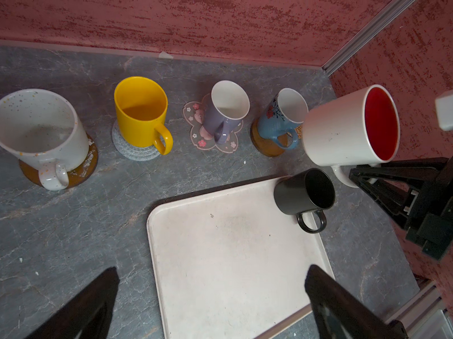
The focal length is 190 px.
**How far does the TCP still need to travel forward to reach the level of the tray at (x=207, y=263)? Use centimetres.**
18.5 cm.

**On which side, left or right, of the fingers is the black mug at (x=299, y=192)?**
Right, judging by the image.

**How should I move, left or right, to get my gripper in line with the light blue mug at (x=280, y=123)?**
My answer: right.

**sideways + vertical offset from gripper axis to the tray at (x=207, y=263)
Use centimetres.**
The gripper should go 0.8 cm left and 22.9 cm down.

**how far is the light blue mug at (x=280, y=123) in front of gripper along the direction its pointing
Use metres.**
0.347 m more.

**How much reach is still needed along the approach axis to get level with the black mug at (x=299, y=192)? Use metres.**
About 0.263 m along the axis.

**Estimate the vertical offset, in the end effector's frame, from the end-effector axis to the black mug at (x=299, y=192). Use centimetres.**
It's 12.9 cm down.

